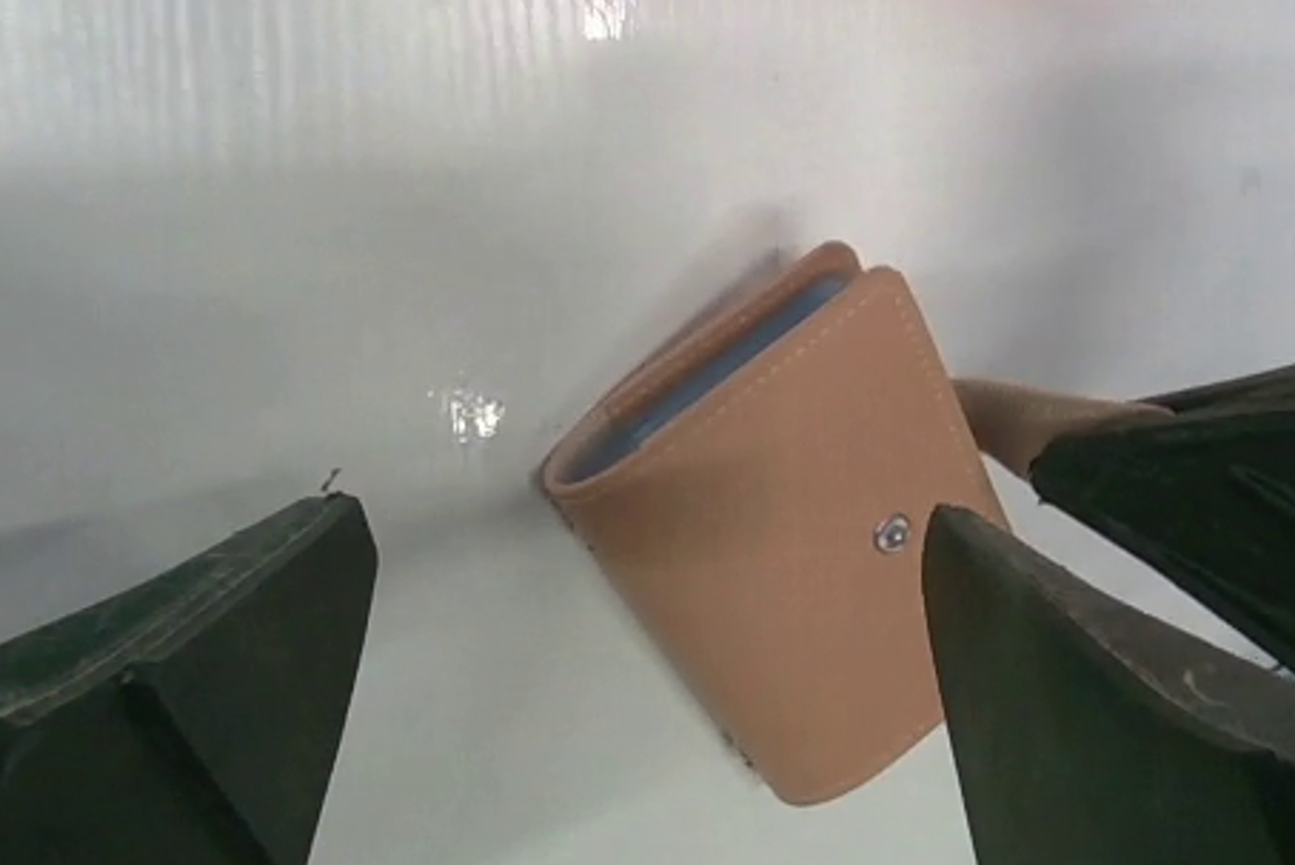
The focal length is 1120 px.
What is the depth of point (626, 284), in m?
0.213
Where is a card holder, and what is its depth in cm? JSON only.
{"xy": [751, 486], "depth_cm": 20.5}
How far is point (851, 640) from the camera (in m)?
0.225
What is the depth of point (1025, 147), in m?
0.293
